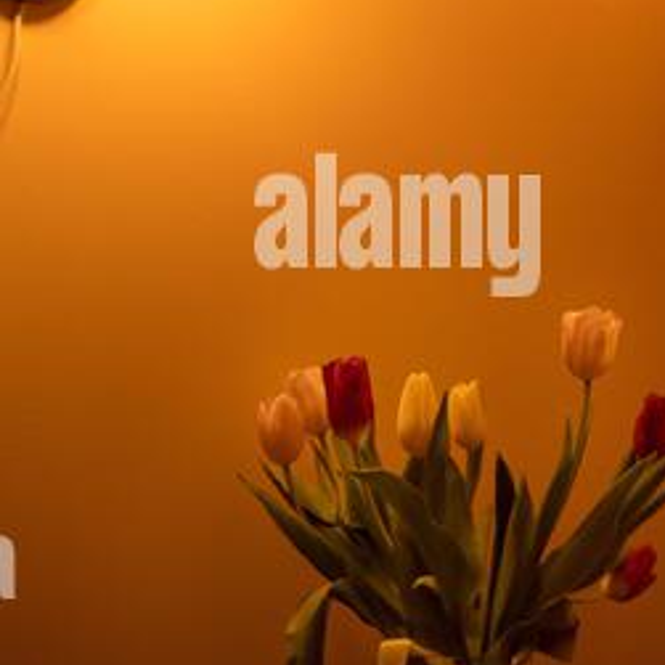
As the crow flies, the tulip flower at <417, 414> to the bouquet of tulips at <443, 525> is 0.08 m.
From the viewpoint of this photo, the bouquet of tulips is 1.36 m away.
The distance from the camera to the green leaf at <499, 536> is 1.39 m.
The spot at <650, 483> has a depth from the camera of 1.37 m.
